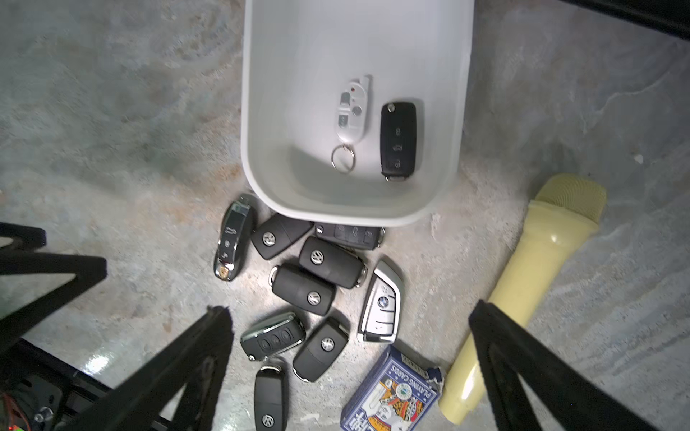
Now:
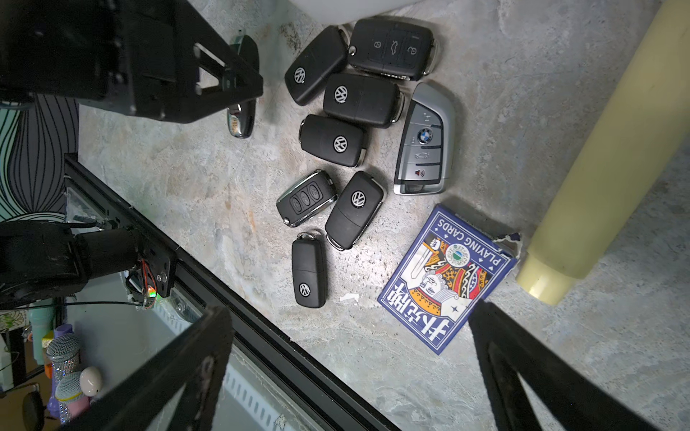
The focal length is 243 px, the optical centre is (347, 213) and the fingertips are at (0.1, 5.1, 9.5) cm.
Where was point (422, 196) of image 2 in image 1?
[378, 342]
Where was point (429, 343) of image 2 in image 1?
out of view
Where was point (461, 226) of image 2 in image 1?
[406, 371]
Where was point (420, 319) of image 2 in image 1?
out of view
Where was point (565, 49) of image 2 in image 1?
[466, 258]
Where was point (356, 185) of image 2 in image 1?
[326, 332]
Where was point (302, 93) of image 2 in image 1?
[271, 252]
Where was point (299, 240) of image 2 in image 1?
[263, 372]
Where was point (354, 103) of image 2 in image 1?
[328, 267]
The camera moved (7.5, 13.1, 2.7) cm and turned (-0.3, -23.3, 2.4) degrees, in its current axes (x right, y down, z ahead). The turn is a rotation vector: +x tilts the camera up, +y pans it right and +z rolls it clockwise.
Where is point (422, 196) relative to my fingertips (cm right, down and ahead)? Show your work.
Match in image 1: (378, 342)
Lens distortion: small, but non-square pixels can throw off triangulation
Depth ~ 19.5 cm
Right of the camera = (x - centre x) * depth / focal length = (422 - 347) * 19.5 / 243 = 6.0 cm
Down from the camera = (y - centre y) * depth / focal length = (196 - 213) * 19.5 / 243 = -1.4 cm
Offset = (right, down, depth) - fingertips = (6.0, -1.4, 19.5) - (0.1, 5.1, 9.5) = (5.9, -6.5, 10.0) cm
Between the fingers? no
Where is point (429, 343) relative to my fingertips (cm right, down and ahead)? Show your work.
Match in image 1: out of view, so can't triangulate
Depth ~ 17.9 cm
Right of the camera ~ 6.1 cm
Down from the camera ~ 8.9 cm
Offset = (right, down, depth) - fingertips = (6.1, 8.9, 17.9) - (0.1, 5.1, 9.5) = (6.0, 3.8, 8.4) cm
Between the fingers? no
